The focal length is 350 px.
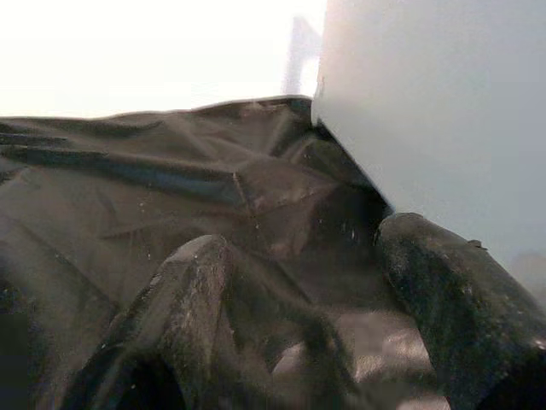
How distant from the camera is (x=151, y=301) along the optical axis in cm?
6.7

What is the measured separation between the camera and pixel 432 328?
77mm

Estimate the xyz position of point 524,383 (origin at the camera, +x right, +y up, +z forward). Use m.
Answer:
(0.038, -0.028, 0.054)

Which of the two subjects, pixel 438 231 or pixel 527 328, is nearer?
pixel 527 328

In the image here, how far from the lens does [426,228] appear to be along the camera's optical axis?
3.36 inches

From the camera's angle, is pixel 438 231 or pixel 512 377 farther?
pixel 438 231

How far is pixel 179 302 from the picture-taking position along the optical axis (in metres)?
0.067

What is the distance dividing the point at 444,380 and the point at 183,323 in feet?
0.179

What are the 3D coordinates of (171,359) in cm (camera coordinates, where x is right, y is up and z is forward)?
(-1.9, -2.8, 6.2)

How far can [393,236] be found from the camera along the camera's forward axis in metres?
0.091

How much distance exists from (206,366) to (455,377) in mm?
52

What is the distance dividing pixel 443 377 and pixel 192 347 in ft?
0.172

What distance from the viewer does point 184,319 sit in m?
0.067

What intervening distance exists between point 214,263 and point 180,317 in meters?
0.021

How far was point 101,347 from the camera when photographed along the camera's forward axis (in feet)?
0.199

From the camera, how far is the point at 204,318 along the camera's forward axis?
0.077 metres

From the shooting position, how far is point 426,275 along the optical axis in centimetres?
7.7

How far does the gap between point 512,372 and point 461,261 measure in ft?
0.069

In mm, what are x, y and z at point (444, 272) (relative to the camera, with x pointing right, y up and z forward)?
(34, -14, 71)

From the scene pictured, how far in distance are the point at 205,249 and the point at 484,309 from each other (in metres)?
0.061
